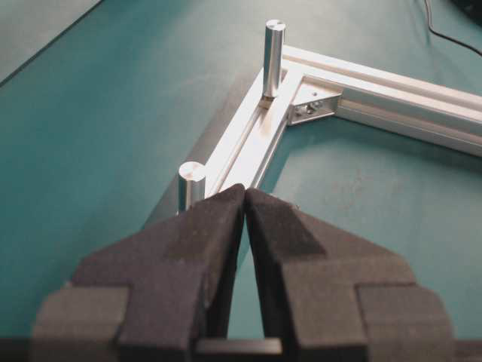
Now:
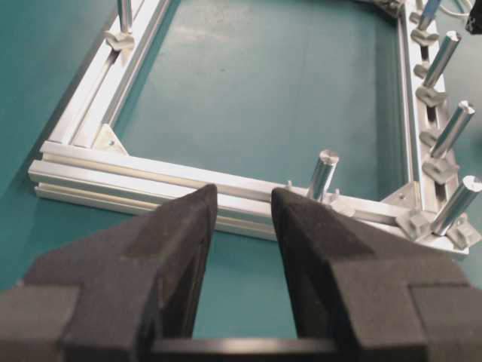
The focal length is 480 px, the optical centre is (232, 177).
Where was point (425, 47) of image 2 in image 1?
out of view
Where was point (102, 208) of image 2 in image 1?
out of view
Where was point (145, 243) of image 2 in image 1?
on the gripper
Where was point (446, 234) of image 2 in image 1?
out of view
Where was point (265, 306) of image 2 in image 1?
out of view
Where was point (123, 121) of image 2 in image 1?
out of view
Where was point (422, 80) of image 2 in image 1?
out of view
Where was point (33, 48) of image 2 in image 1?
[39, 245]
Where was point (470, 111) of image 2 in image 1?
out of view
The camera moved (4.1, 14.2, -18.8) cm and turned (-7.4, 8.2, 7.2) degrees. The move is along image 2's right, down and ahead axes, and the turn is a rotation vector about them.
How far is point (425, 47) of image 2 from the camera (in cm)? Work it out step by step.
Match in image 1: out of view, so can't triangulate
Depth by eye: about 45.6 cm
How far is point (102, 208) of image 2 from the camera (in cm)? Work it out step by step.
Match in image 1: out of view, so can't triangulate
Depth by eye: about 35.0 cm
